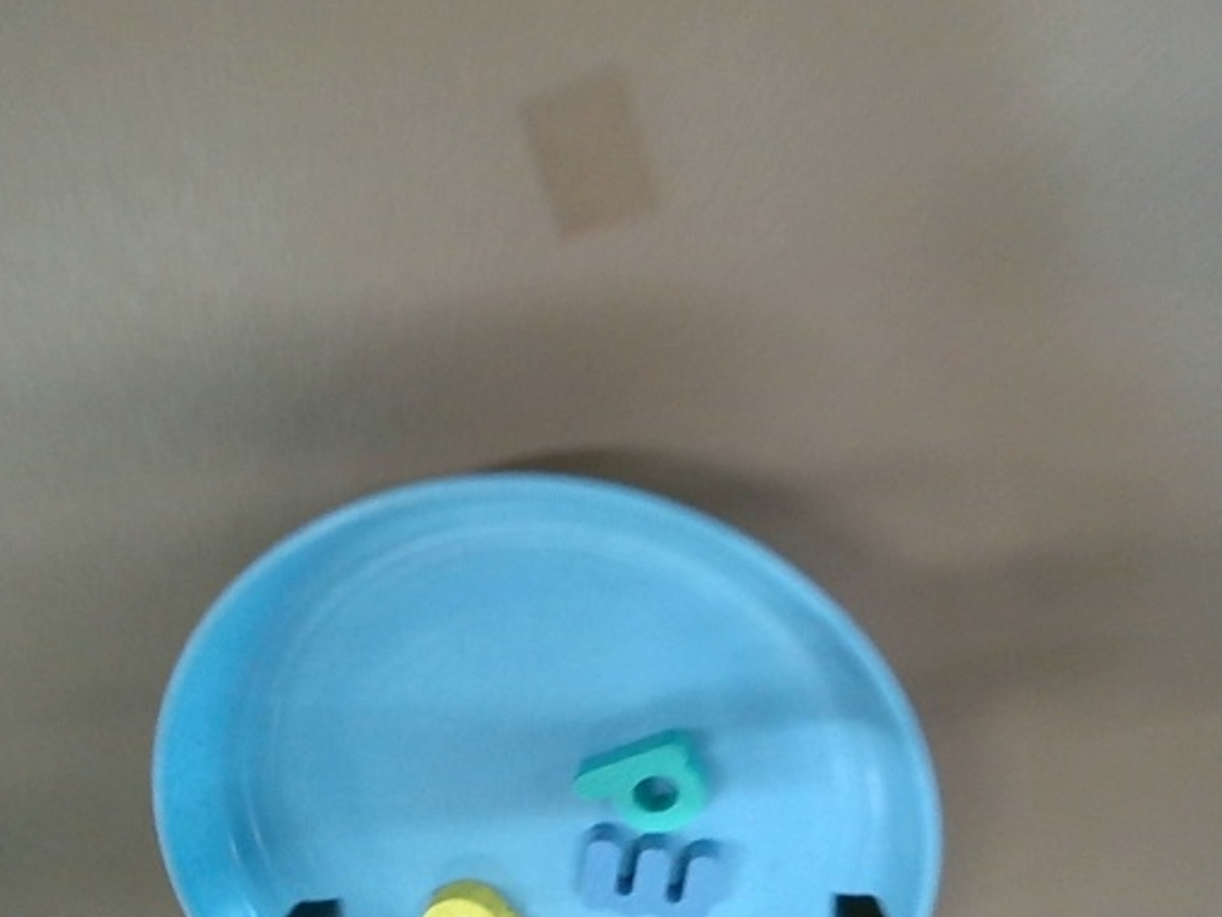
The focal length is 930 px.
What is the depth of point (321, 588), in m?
0.223
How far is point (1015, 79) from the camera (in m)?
0.187
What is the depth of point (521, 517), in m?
0.214
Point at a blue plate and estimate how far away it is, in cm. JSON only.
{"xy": [359, 684], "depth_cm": 23.8}
